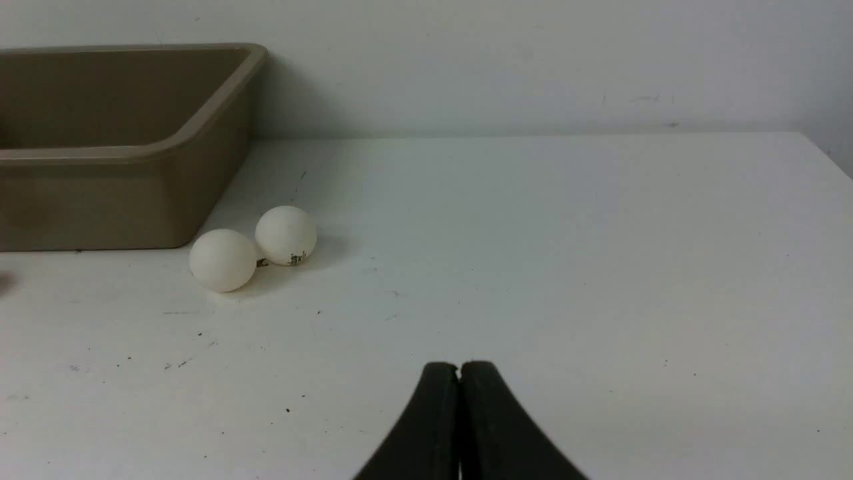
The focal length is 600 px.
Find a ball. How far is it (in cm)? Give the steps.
Position in the image: (285, 231)
Opposite edges: (255, 235), (316, 235)
Size in the image = 316 - 255 = 61 px
True size ≈ 4.0 cm
Depth = focal length * true size / size in the image = 600 * 4.0 / 61 = 39.3 cm
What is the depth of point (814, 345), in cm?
33.9
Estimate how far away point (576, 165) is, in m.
0.522
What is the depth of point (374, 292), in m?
0.392
